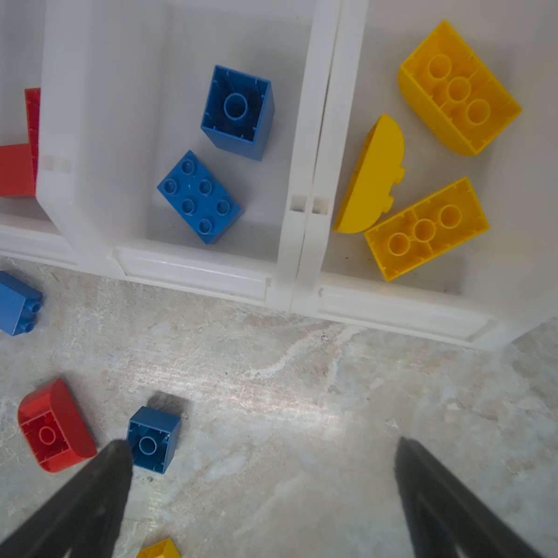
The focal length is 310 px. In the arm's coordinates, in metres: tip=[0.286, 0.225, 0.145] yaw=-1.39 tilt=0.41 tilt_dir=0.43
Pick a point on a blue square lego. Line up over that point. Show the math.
Blue square lego: at (201, 200)
Where the gripper would land: (292, 341)
Offset right in the picture ≈ -0.059 m
Offset up in the picture ≈ 0.090 m
Picture right, in the arm's axes = (cos(yaw), sin(yaw)) = (cos(-1.39), sin(-1.39)) = (0.180, -0.984)
Picture up, in the arm's axes = (-sin(yaw), cos(yaw)) = (0.984, 0.180)
Move = offset right * picture right + offset up * picture up = -0.059 * (0.180, -0.984) + 0.090 * (0.984, 0.180) = (0.078, 0.074) m
Target = tip + move = (0.286, 0.225) + (0.078, 0.074) = (0.364, 0.299) m
Length of the move = sqrt(0.078^2 + 0.074^2) = 0.108 m
Already lined up (within 0.02 m)? 0.108 >= 0.02, so no
